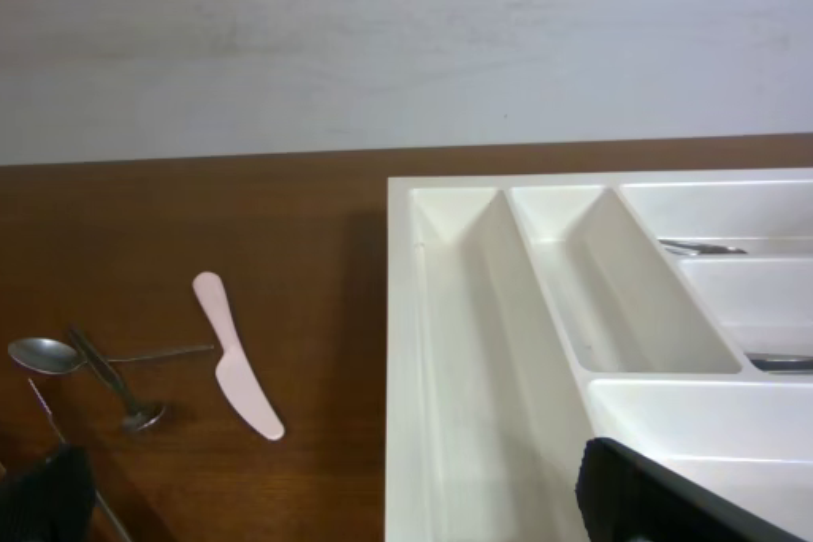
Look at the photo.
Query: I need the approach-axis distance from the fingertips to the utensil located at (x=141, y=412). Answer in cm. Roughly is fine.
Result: 17
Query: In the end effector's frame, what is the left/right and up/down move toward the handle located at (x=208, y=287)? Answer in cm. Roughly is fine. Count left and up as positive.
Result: [+10, -11]
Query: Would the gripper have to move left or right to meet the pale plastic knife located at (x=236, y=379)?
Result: left
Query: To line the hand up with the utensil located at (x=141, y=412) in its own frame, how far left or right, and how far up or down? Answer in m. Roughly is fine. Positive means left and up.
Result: [+0.12, -0.13]
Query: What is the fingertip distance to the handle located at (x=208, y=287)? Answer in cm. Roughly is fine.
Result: 33
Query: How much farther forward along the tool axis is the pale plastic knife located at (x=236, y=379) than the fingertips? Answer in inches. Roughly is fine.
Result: 8
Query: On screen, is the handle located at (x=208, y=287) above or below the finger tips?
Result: above
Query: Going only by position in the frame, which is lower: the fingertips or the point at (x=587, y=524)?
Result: the point at (x=587, y=524)
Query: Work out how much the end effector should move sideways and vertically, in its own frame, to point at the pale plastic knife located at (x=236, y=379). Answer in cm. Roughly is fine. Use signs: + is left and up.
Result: [+6, -12]
